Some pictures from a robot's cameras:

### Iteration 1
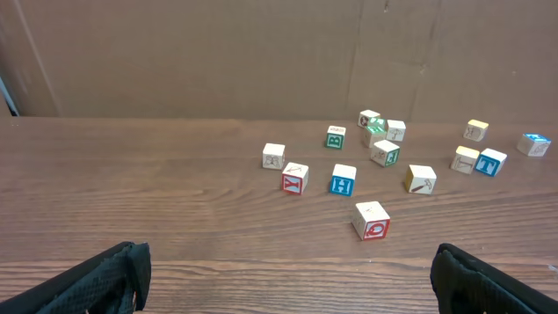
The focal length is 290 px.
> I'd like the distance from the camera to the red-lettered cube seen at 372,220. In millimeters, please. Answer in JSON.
{"answer_mm": 311}

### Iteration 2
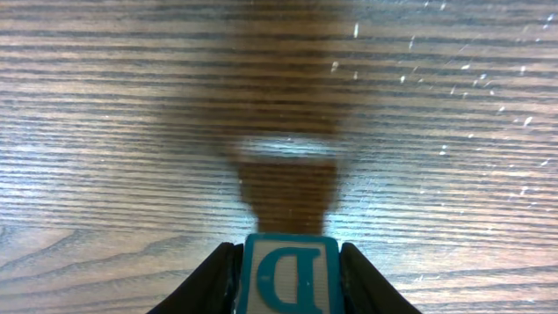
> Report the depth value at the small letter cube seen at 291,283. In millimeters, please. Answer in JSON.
{"answer_mm": 82}
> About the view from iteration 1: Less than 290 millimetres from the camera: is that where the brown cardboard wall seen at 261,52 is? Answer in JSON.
{"answer": false}
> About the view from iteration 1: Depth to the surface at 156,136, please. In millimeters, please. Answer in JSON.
{"answer_mm": 536}
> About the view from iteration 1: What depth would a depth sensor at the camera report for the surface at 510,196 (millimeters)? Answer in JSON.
{"answer_mm": 398}
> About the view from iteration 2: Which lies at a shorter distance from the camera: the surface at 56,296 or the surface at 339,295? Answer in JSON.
{"answer": "surface at 339,295"}
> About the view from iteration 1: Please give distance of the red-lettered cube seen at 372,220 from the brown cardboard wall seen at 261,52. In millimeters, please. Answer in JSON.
{"answer_mm": 402}
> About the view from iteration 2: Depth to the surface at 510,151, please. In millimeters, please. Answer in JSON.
{"answer_mm": 91}
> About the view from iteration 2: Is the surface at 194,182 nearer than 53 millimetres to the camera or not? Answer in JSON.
{"answer": false}
